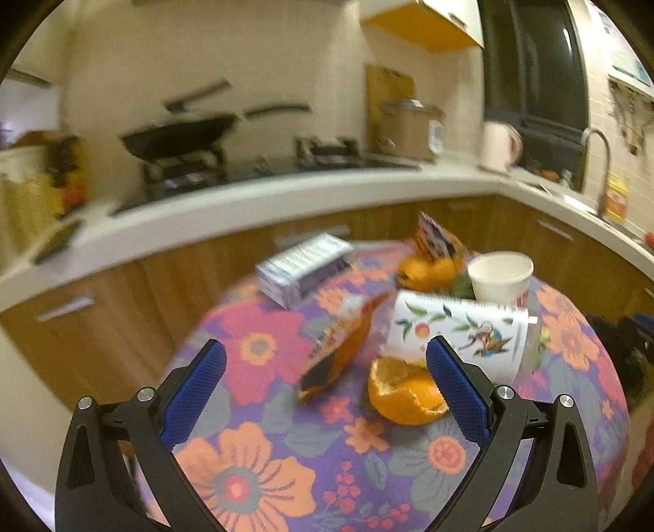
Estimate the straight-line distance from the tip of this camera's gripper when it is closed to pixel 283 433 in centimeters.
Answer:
11.2

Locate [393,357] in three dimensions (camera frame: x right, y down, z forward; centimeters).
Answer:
(5.4, 7.1, 19.5)

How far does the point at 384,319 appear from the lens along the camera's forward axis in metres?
0.29

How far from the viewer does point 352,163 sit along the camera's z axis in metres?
0.59

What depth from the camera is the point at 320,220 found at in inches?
17.24

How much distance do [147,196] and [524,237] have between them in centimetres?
109.7

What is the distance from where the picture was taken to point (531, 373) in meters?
0.19

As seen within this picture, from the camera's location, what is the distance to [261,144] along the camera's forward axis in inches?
32.92

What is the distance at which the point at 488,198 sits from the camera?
736mm

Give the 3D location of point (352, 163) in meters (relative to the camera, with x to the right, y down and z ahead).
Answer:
(0.061, -0.268, 0.589)

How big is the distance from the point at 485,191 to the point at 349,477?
0.85 metres

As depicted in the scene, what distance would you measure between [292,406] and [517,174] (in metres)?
1.50

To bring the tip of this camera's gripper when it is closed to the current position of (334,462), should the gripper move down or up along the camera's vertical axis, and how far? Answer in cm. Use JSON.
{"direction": "down", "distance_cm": 11.0}

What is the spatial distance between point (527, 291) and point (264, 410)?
26.7cm

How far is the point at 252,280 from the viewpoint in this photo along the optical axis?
35.7cm

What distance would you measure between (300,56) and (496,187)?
89.3 cm

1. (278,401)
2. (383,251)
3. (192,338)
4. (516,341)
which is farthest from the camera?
(383,251)

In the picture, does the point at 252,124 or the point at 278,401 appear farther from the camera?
the point at 252,124

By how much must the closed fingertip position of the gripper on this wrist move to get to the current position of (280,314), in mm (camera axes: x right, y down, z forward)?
(-57, 17, 167)

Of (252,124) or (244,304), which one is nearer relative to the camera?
(244,304)

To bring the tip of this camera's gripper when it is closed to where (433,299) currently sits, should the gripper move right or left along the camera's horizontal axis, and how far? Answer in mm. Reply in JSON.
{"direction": "right", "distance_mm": 85}

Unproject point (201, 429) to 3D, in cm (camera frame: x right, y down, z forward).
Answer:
(-11.0, 13.8, 16.6)

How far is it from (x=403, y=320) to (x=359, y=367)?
0.07 metres

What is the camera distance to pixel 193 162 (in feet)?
1.70

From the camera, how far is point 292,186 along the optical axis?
0.38 metres

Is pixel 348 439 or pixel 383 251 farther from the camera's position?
pixel 383 251

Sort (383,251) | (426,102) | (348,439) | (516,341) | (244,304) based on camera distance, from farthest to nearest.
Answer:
(426,102) > (383,251) > (244,304) > (348,439) > (516,341)
